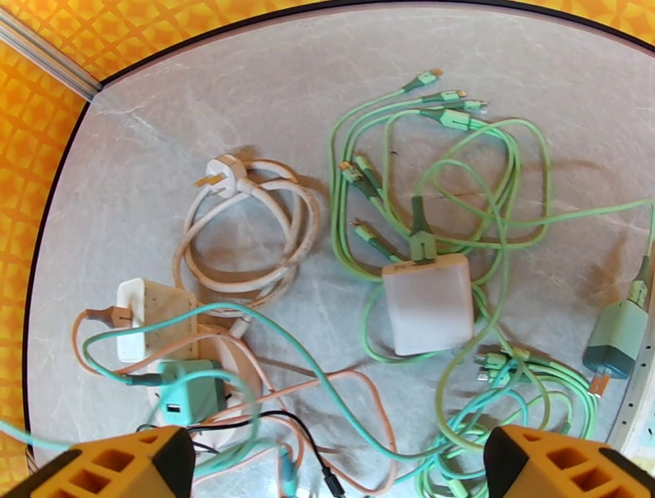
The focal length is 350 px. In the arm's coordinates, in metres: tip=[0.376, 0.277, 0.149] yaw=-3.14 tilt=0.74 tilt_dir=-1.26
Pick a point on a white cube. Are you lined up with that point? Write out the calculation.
White cube: at (427, 301)
Where the gripper would land, going straight down: (399, 385)
Offset right in the picture: about 0.021 m
Offset up in the picture: about 0.051 m
Picture right, in the arm's axes = (cos(yaw), sin(yaw)) = (cos(-3.14), sin(-3.14)) = (-1.000, -0.002)
Picture up, in the arm's axes = (-sin(yaw), cos(yaw)) = (0.002, -1.000)
Move = offset right * picture right + offset up * picture up = 0.021 * (-1.000, -0.002) + 0.051 * (0.002, -1.000) = (-0.021, -0.051) m
Target = tip + move = (0.376, 0.277) + (-0.021, -0.051) = (0.355, 0.226) m
Length of the move = sqrt((-0.021)^2 + (-0.051)^2) = 0.055 m
Lined up (within 0.02 m)? 0.055 >= 0.02, so no
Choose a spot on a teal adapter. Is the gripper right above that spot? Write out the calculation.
Teal adapter: at (189, 393)
Where the gripper would land, going straight down: (399, 385)
Offset right in the picture: about -0.115 m
Offset up in the picture: about -0.005 m
Picture right, in the arm's axes = (cos(yaw), sin(yaw)) = (cos(-3.14), sin(-3.14)) = (-1.000, -0.002)
Picture up, in the arm's axes = (-sin(yaw), cos(yaw)) = (0.002, -1.000)
Move = offset right * picture right + offset up * picture up = -0.115 * (-1.000, -0.002) + (-0.005) * (0.002, -1.000) = (0.115, 0.005) m
Target = tip + move = (0.376, 0.277) + (0.115, 0.005) = (0.491, 0.282) m
Length of the move = sqrt(0.115^2 + 0.005^2) = 0.115 m
Lined up (within 0.02 m)? 0.115 >= 0.02, so no
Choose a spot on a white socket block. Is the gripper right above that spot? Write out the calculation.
White socket block: at (152, 316)
Where the gripper would land, going straight down: (399, 385)
Offset right in the picture: about -0.143 m
Offset up in the picture: about 0.042 m
Picture right, in the arm's axes = (cos(yaw), sin(yaw)) = (cos(-3.14), sin(-3.14)) = (-1.000, -0.002)
Picture up, in the arm's axes = (-sin(yaw), cos(yaw)) = (0.002, -1.000)
Move = offset right * picture right + offset up * picture up = -0.143 * (-1.000, -0.002) + 0.042 * (0.002, -1.000) = (0.143, -0.042) m
Target = tip + move = (0.376, 0.277) + (0.143, -0.042) = (0.519, 0.235) m
Length of the move = sqrt(0.143^2 + (-0.042)^2) = 0.149 m
Lined up (within 0.02 m)? 0.149 >= 0.02, so no
